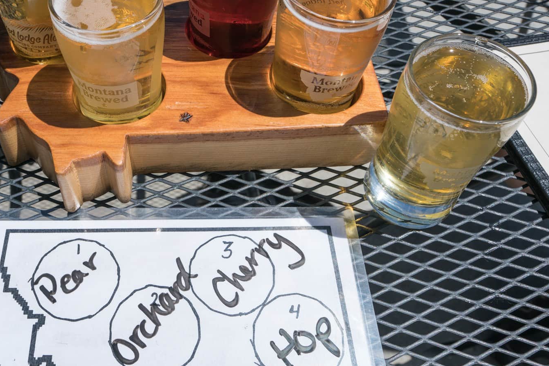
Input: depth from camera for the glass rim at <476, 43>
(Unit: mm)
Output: 381 millimeters
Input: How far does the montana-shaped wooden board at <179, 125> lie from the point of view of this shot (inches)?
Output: 16.1 inches
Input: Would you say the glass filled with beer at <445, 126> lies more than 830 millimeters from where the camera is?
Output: no
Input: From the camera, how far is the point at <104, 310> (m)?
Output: 0.372 meters
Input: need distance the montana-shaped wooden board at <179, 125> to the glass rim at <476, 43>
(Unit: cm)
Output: 15.9 centimeters
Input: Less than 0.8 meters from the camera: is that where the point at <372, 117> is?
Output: yes
